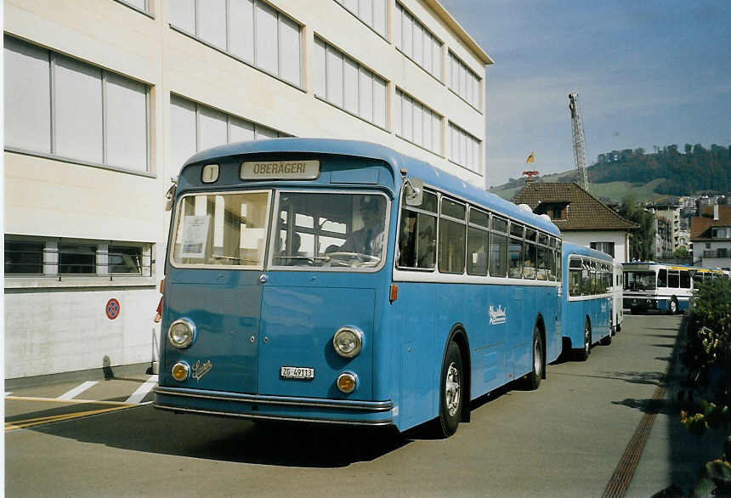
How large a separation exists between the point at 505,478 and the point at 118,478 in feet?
10.9

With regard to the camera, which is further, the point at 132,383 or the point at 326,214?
the point at 132,383

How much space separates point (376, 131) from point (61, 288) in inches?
699

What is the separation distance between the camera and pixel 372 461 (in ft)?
25.5

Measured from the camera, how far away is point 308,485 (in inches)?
263

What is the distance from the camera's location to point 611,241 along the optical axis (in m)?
72.1

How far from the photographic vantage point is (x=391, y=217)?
290 inches

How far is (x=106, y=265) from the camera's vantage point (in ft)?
54.0

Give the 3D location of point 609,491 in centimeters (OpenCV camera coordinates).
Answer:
(200, 199, 669)

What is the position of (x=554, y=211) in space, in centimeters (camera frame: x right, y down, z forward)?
(1721, -344, 7406)

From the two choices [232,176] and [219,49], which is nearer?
[232,176]

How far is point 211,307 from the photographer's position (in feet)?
24.7

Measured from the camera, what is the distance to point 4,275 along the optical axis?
13.9 meters

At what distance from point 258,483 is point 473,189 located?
15.9ft

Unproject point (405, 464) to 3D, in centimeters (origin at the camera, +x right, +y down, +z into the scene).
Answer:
(38, 201, 759)

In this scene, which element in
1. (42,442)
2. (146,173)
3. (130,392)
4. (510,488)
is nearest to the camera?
(510,488)

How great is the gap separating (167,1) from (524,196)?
194ft

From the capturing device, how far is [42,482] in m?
6.77

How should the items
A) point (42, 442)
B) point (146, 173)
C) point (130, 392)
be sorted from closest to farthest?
point (42, 442)
point (130, 392)
point (146, 173)

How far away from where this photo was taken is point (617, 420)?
1052 cm

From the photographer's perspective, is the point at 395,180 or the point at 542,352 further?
the point at 542,352

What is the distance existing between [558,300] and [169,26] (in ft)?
34.8

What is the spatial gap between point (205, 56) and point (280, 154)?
13.2 metres
